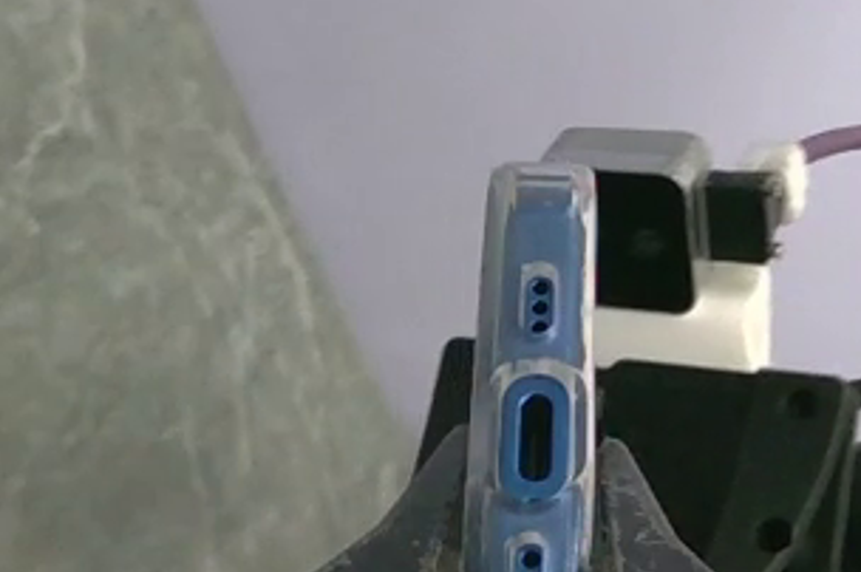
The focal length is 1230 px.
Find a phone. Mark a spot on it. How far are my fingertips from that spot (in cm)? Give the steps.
Where the fingertips would meet: at (547, 457), depth ≈ 14.9 cm
Phone: at (536, 397), depth ≈ 10.9 cm
Ahead = object depth − fingertip depth = 10.9 − 14.9 = -4.0 cm
Right of the fingertips ≈ 0.1 cm
Down from the fingertips ≈ -1.0 cm
Distance = √(ahead² + right² + down²) = √((-4.0)² + 0.1² + (-1.0)²) = 4.1 cm
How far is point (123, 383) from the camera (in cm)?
52.8
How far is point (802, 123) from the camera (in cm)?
76.2
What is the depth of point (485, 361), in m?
0.111
